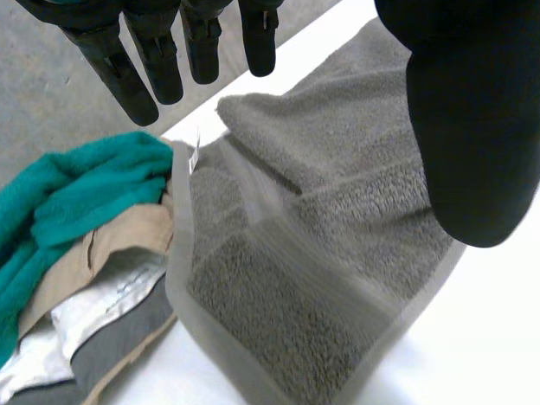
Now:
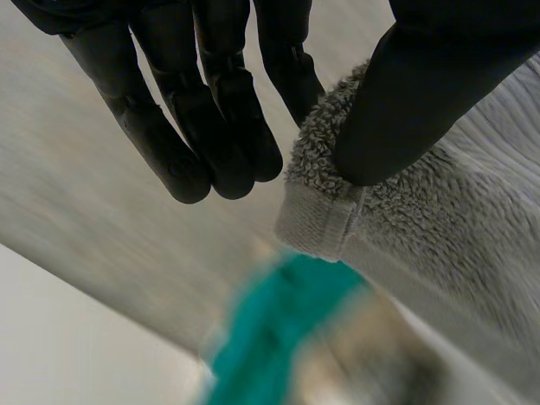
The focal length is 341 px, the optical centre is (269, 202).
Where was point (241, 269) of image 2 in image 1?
hidden
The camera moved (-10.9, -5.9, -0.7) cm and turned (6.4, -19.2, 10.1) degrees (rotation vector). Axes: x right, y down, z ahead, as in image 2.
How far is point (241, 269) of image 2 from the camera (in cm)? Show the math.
In image 1: hidden, so can't triangulate
Estimated depth ≈ 66.6 cm
